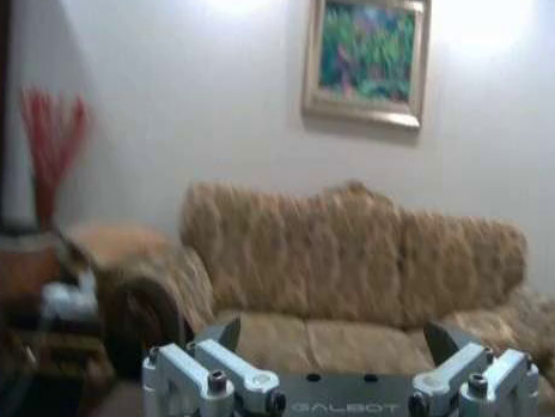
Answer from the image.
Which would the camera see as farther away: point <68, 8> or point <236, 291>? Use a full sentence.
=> From the camera's viewpoint, the farther of point <68, 8> and point <236, 291> is point <68, 8>.
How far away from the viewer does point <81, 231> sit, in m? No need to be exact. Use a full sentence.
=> Along the camera's viewing axis, point <81, 231> is 2.2 metres out.
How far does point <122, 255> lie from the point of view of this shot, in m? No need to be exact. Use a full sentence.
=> From the lens, point <122, 255> is about 2.1 metres away.
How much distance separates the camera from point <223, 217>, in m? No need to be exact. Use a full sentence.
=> Point <223, 217> is at a depth of 2.3 metres.
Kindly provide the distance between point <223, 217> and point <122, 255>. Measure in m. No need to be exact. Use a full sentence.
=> distance from point <223, 217> to point <122, 255> is roughly 0.5 metres
